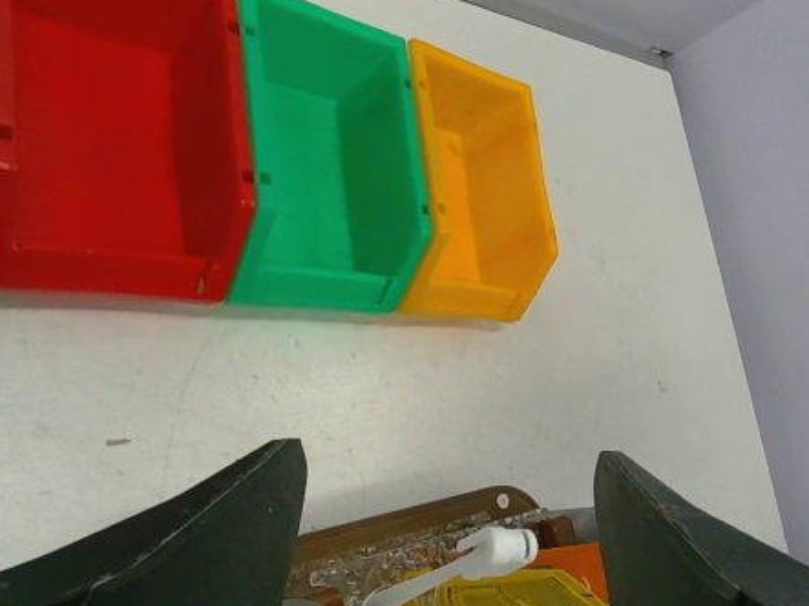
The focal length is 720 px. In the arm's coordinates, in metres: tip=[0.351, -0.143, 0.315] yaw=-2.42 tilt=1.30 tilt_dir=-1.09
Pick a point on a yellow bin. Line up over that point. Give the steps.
Yellow bin: at (493, 250)
Going straight down, the gripper lands at: (80, 549)
Error right in the picture ≈ 0.256 m
Error up in the picture ≈ 0.255 m
Picture right, in the arm's axes = (cos(yaw), sin(yaw)) = (cos(-2.42), sin(-2.42)) = (-0.751, -0.661)
Picture up, in the arm's axes = (-sin(yaw), cos(yaw)) = (0.661, -0.751)
Move = error right × picture right + error up × picture up = 0.256 × (-0.751, -0.661) + 0.255 × (0.661, -0.751) = (-0.024, -0.361) m
Target = tip + move = (0.351, -0.143) + (-0.024, -0.361) = (0.327, -0.504) m
Length of the move = √((-0.024)² + (-0.361)²) = 0.362 m
Already lined up (within 0.02 m)? 0.362 ≥ 0.02, so no
